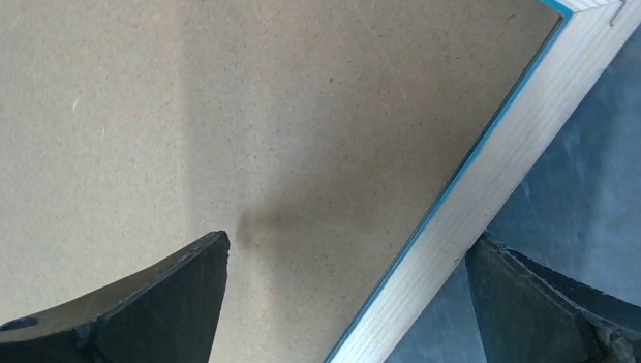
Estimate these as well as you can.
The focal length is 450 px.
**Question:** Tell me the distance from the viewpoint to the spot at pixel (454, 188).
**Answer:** 5.6 in

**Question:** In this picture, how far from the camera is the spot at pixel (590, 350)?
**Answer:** 2.7 in

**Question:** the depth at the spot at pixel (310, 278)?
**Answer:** 6.5 in

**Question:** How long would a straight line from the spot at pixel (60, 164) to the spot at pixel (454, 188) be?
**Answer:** 6.0 in

